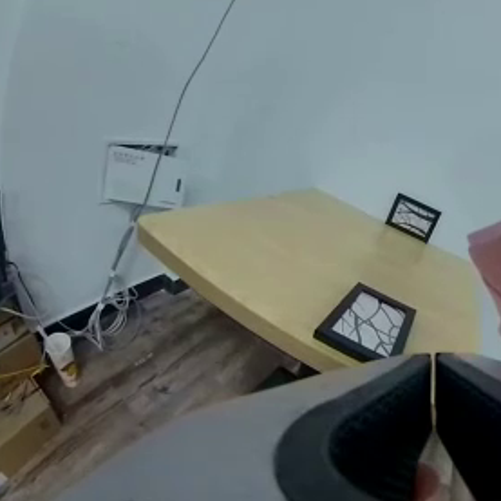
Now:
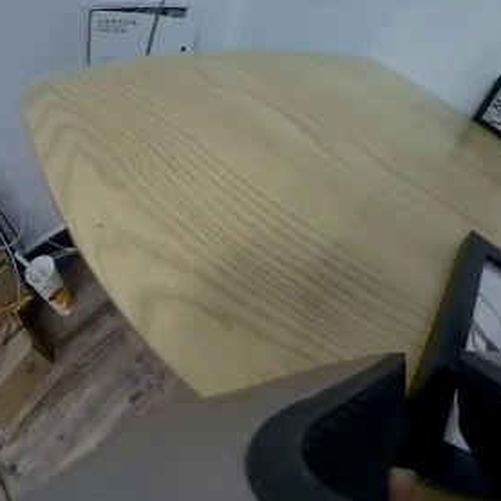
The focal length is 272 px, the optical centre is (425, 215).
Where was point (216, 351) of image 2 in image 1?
[266, 309]
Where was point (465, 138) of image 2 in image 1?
[374, 238]
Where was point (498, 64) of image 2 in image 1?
[396, 185]
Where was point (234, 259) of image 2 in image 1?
[267, 290]
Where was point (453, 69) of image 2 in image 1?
[369, 192]
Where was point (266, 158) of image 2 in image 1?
[270, 258]
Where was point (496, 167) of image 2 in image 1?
[392, 253]
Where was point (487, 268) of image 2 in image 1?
[362, 294]
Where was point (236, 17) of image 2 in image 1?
[216, 155]
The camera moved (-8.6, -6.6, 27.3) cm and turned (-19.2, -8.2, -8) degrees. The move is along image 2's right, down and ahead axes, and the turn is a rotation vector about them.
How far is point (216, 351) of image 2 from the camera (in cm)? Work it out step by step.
Same point in image 1: (266, 309)
Lens distortion: too large to triangulate
Depth ≈ 7.7 cm
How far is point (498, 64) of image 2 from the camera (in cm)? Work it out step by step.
Same point in image 1: (396, 185)
Lens distortion: too large to triangulate
Depth ≈ 49.2 cm
